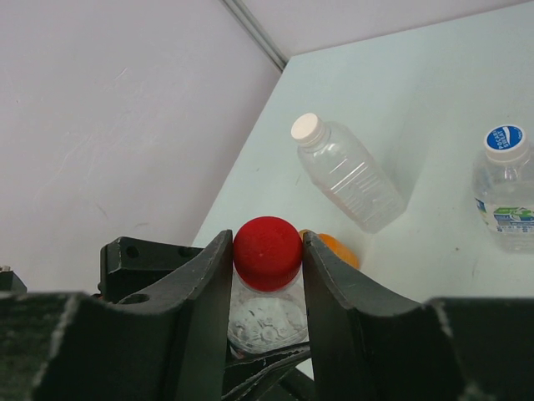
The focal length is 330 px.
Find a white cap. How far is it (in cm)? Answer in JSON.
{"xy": [309, 129], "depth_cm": 38.2}
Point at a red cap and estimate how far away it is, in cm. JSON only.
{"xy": [268, 244], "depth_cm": 13.9}
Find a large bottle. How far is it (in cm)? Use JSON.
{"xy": [340, 166], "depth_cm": 40.6}
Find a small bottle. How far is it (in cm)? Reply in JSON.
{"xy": [268, 321], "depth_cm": 17.8}
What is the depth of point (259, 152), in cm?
81.5
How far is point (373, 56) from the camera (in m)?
0.711
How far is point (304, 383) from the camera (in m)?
0.484
